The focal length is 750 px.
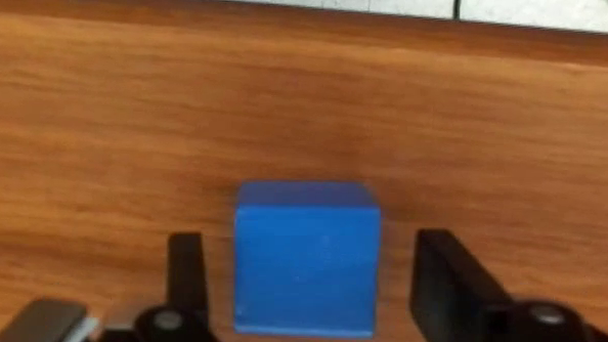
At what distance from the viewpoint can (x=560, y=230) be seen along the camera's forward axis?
0.654ft

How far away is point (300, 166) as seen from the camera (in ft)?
0.640

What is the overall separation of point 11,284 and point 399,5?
77.8 cm

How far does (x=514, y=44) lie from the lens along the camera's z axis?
194 mm

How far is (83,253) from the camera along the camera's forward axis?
7.79 inches

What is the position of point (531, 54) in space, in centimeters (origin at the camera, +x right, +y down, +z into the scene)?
(5.4, -2.8, 19.2)

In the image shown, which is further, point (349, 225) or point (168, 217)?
point (168, 217)

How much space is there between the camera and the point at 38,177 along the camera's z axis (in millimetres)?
194

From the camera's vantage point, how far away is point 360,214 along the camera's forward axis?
16.6 cm

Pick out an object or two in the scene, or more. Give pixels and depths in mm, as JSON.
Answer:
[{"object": "cube", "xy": [308, 271], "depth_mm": 167}]

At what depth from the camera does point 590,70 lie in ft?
0.629

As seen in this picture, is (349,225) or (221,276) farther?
(221,276)

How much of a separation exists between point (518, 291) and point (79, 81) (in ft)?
0.413

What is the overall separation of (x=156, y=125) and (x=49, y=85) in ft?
0.098

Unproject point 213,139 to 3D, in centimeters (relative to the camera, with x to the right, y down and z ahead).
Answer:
(-2.4, -0.8, 19.3)

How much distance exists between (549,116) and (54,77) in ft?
0.407

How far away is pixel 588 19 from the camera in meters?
0.934
